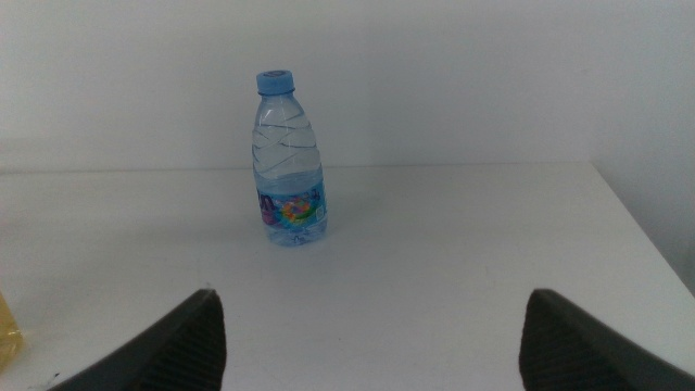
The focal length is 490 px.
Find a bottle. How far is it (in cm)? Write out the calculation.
Location: (288, 172)
Edge pixels: (271, 71), (300, 244)
Size in the image = sqrt((300 - 271)^2 + (244 - 71)^2) = 175 px
True size: about 16.6 cm
Distance from the camera = focal length * true size / size in the image = 490 * 16.6 / 175 = 46.5 cm
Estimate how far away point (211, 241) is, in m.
0.507
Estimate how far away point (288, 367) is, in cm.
34.3
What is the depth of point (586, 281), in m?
0.408
